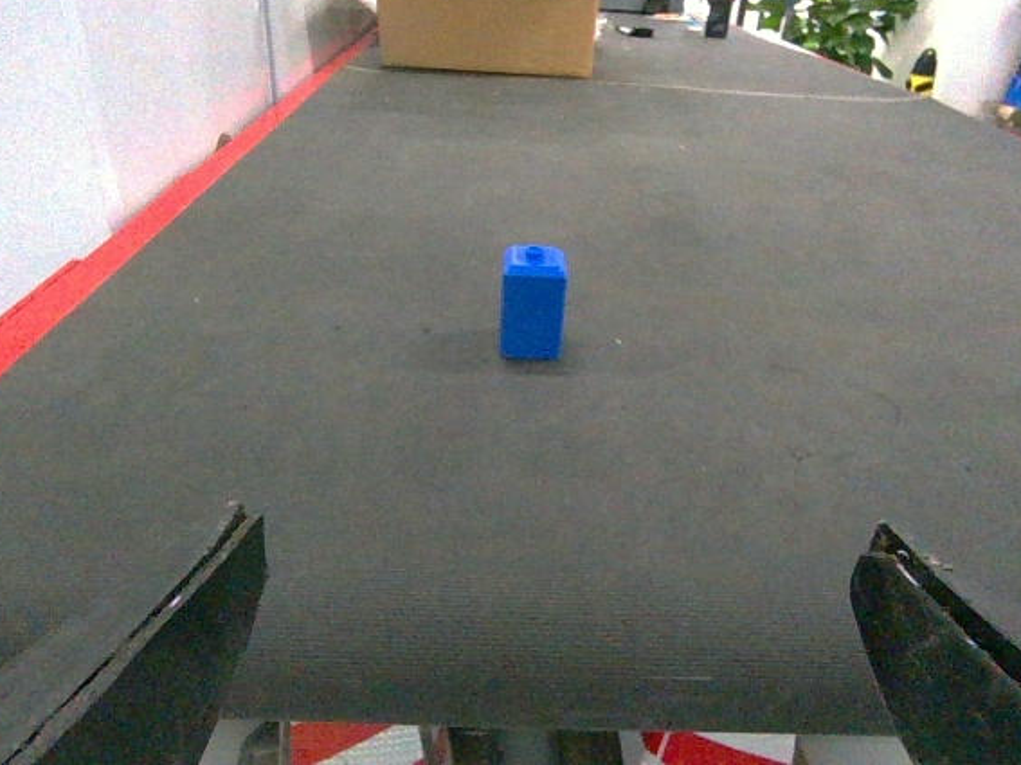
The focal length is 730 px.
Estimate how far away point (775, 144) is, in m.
1.166
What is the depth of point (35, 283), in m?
0.627
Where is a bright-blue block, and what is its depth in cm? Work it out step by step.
Location: (530, 310)
Endpoints: (531, 359), (536, 246)
Apparent size = √((536 - 531)² + (359 - 246)²) = 113 px
Real size ≈ 8.4 cm
Distance from the camera = focal length · real size / apparent size = 730 · 8.4 / 113 = 54.3 cm
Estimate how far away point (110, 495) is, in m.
0.405
